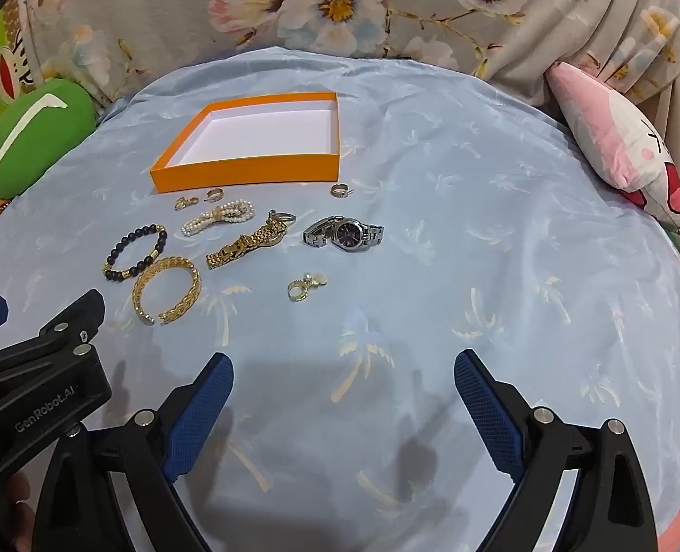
the spot at pixel <414, 508> vs the spot at pixel <162, 394> closest ... spot at pixel <414, 508>
the spot at pixel <449, 189> distance from lens (cm) ... 29
lens-to-spot at pixel <282, 148> distance (cm) ... 33
straight-line distance the spot at pixel <449, 189> to the spot at pixel <141, 160> (cm) ... 41
lens-to-spot at pixel <141, 160> distance (cm) ... 33
the spot at pixel <227, 386> distance from viewpoint (cm) ... 10
the spot at pixel <510, 153> camera range (cm) ... 37
straight-line distance the spot at pixel <414, 508> to the spot at pixel <282, 148> (cm) ... 36
